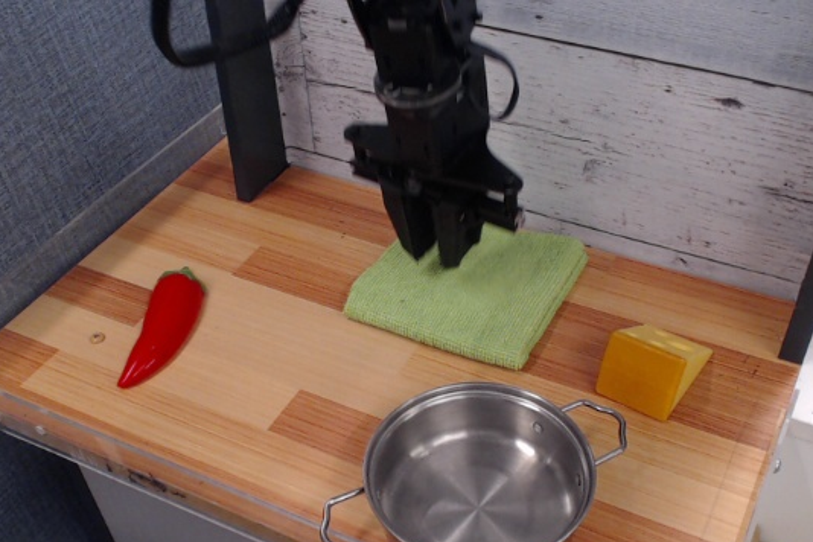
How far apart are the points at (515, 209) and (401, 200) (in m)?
0.06
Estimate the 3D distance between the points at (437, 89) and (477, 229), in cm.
9.6
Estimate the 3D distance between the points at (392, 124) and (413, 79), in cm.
3.2
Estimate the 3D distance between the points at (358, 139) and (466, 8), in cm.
9.3
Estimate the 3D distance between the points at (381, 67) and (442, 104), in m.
0.03
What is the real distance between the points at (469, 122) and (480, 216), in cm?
4.6
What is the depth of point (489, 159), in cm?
45.0
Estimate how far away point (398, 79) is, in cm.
41.8
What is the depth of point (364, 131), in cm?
47.8
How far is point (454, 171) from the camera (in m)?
0.45
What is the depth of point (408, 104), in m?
0.41
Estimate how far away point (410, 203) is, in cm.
48.3
